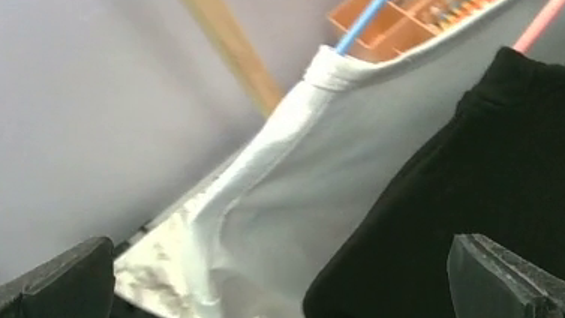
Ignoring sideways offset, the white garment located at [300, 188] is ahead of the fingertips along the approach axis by 8 centimeters.
